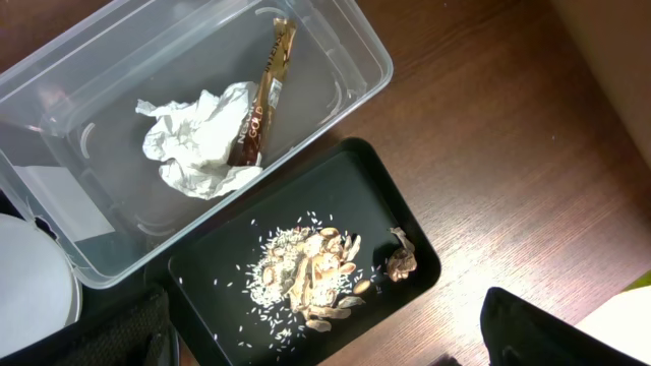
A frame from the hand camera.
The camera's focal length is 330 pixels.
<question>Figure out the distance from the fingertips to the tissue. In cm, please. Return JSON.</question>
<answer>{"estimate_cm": 26}</answer>
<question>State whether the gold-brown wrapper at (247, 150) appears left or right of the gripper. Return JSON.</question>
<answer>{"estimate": "left"}</answer>
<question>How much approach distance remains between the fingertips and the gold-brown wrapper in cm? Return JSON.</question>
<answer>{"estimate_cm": 24}</answer>
